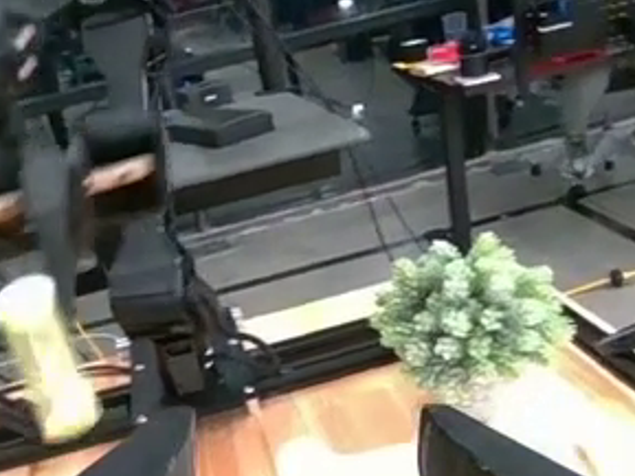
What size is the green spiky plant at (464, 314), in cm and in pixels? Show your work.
Actual size ≈ 14.0 cm
Opposite edges: (395, 352), (550, 269)
Size in pixels = √((550 - 395)² + (352 - 269)²) = 176 px
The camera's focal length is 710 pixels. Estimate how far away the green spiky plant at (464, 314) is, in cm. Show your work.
Depth = focal length × actual size / size in pixels = 710 × 14.0 / 176 = 56.5 cm
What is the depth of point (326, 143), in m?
1.029
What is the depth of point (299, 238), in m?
3.433
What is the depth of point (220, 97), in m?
1.278
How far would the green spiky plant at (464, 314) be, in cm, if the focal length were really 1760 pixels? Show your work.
Depth = focal length × actual size / size in pixels = 1760 × 14.0 / 176 = 140.0 cm
